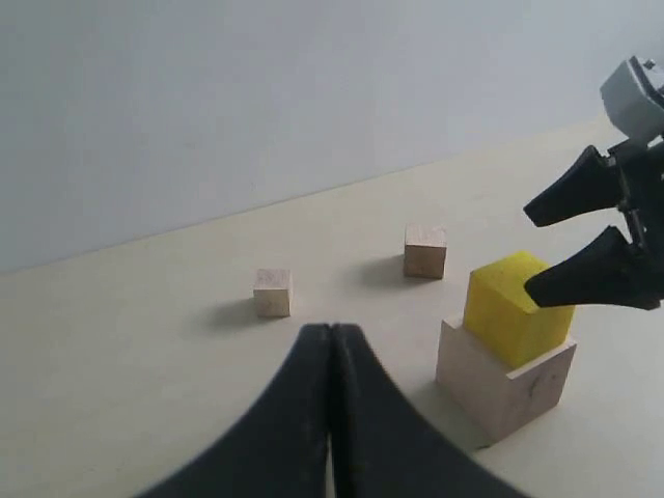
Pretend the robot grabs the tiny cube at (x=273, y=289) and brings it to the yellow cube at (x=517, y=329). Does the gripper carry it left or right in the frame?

right

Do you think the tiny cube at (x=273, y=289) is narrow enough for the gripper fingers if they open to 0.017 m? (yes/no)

no

